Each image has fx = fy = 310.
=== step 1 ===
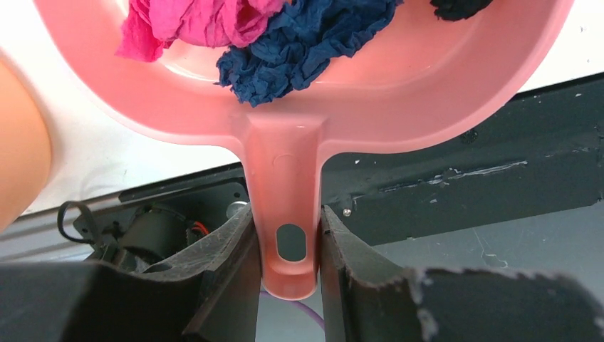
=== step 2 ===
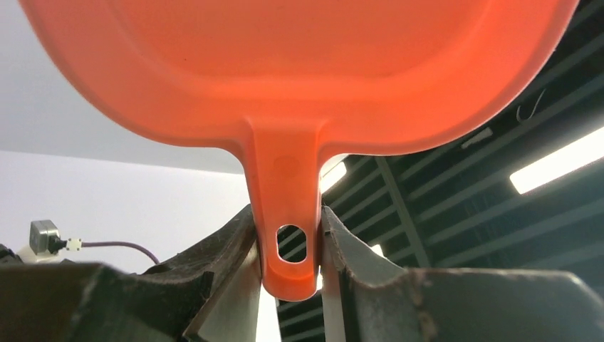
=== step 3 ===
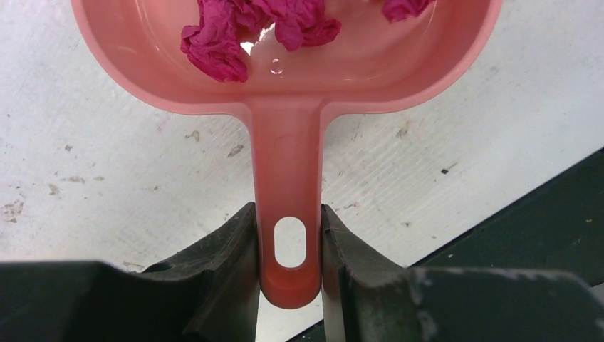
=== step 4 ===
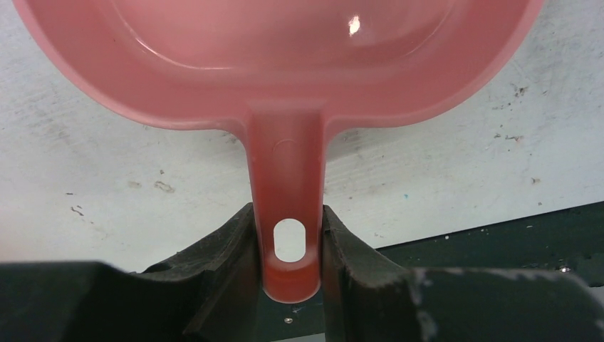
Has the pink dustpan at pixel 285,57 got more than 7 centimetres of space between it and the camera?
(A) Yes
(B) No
(A) Yes
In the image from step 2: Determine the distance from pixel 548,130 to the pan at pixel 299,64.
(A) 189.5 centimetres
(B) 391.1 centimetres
(A) 189.5 centimetres
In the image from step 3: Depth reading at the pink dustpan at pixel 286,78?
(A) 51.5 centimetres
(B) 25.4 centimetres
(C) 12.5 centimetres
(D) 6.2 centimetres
(C) 12.5 centimetres
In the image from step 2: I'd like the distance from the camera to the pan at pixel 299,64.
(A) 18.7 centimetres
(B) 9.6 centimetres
(B) 9.6 centimetres
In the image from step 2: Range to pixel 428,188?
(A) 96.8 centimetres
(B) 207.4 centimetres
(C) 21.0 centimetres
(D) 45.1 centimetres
(B) 207.4 centimetres
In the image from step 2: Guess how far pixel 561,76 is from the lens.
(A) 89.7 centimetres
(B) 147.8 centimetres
(B) 147.8 centimetres
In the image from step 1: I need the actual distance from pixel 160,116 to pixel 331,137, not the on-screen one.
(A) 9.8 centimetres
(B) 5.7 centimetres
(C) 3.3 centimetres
(B) 5.7 centimetres
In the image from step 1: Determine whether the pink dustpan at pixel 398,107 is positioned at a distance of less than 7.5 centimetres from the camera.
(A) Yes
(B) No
(B) No
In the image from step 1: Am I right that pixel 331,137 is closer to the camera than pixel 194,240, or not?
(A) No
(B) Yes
(B) Yes
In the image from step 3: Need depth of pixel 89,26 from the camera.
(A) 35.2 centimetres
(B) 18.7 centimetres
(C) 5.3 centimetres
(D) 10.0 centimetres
(D) 10.0 centimetres
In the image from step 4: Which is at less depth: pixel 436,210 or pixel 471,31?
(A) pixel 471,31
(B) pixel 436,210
(A) pixel 471,31
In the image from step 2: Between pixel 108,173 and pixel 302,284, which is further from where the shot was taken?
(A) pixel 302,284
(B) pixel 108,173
(B) pixel 108,173
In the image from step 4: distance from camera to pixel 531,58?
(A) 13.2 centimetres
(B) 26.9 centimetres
(A) 13.2 centimetres
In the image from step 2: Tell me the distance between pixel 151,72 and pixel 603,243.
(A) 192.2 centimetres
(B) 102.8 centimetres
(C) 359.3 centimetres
(A) 192.2 centimetres
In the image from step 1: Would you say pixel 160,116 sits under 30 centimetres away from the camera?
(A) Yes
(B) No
(A) Yes
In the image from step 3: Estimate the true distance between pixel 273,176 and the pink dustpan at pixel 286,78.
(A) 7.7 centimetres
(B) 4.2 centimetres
(B) 4.2 centimetres
